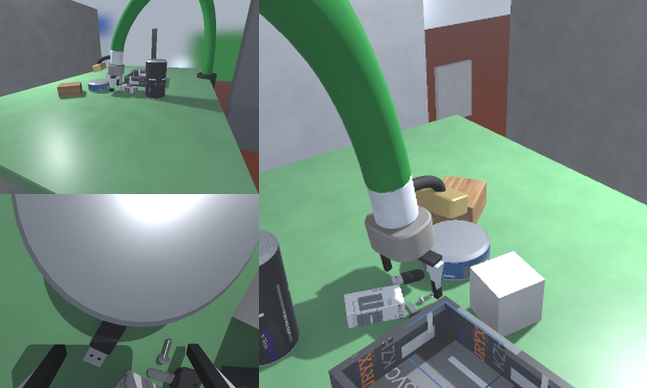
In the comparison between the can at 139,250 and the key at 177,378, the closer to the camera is the can.
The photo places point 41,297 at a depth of 78 millimetres.
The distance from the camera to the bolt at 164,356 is 86 millimetres.
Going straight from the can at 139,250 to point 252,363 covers 124 millimetres.
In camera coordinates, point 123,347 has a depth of 88 millimetres.
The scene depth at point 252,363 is 96 millimetres.
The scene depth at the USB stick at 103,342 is 77 millimetres.
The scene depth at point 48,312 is 80 millimetres.
